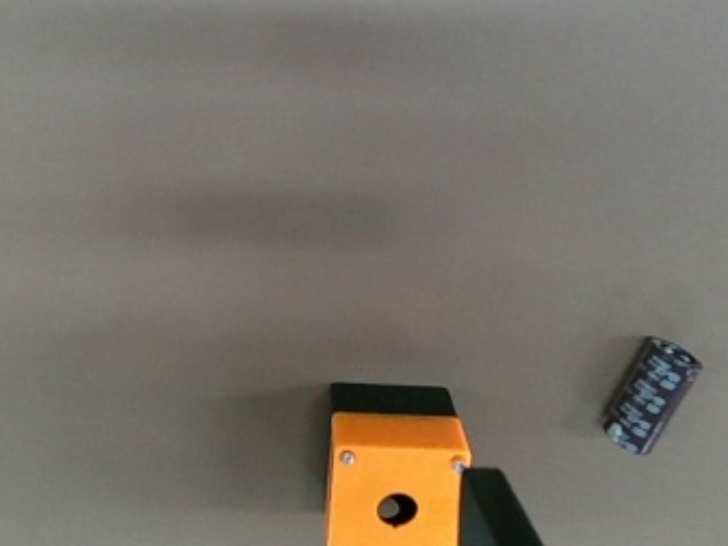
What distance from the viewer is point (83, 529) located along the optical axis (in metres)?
0.54

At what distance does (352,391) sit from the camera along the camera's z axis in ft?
1.64

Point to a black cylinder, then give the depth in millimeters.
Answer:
(648, 397), 497 millimeters

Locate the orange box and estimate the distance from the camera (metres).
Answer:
(395,499), 0.480 metres

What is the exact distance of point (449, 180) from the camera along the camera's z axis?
0.46 metres

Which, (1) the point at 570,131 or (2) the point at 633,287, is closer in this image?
(1) the point at 570,131

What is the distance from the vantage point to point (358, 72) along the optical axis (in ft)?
1.41

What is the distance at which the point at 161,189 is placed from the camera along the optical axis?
446 mm

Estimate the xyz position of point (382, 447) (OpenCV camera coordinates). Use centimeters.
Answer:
(0.8, 9.0, 45.1)

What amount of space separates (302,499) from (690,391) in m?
0.24

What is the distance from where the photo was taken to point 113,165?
439 mm

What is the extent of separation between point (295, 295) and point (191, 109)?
0.12 metres

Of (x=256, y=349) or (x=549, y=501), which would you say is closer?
(x=256, y=349)

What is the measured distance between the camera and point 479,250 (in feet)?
1.56

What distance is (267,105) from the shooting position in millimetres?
432

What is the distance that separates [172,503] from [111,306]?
0.14 meters

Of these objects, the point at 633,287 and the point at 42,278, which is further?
the point at 633,287

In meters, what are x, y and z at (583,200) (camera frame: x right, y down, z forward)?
(0.119, -0.040, 0.469)

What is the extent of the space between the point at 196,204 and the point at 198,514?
0.21 m
